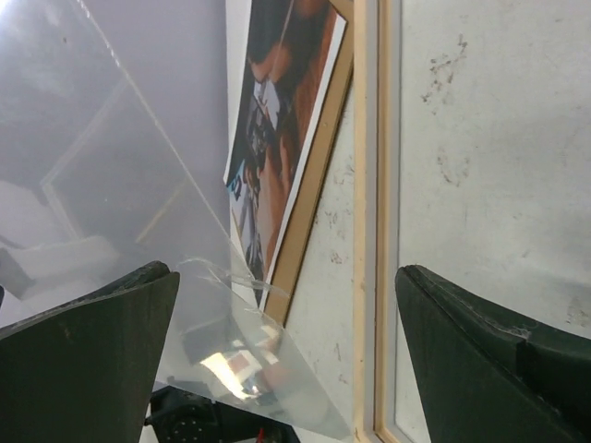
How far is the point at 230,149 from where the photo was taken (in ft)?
2.398

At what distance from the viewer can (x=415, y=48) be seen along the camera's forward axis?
0.222 meters

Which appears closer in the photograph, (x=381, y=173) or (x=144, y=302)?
(x=144, y=302)

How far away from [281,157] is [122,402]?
35.6 cm

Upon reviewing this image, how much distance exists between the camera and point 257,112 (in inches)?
20.72

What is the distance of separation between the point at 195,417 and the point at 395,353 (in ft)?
1.194

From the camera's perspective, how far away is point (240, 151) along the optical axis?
24.88 inches

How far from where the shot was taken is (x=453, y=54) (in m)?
0.194

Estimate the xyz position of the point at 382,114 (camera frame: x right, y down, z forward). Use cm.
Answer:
(5.5, -6.7, 25.2)

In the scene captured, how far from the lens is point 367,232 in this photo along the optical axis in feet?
0.807

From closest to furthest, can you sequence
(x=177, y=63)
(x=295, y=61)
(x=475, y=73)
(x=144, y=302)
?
(x=144, y=302), (x=475, y=73), (x=295, y=61), (x=177, y=63)

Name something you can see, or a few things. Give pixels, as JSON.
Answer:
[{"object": "sheet", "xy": [89, 185]}]

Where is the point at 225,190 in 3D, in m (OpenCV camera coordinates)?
(-0.139, -0.062, 0.801)

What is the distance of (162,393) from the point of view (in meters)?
0.532

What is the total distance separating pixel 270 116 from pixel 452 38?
0.976 ft

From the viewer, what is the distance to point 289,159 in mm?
417

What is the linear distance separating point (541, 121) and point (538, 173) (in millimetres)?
20

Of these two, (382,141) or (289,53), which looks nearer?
(382,141)
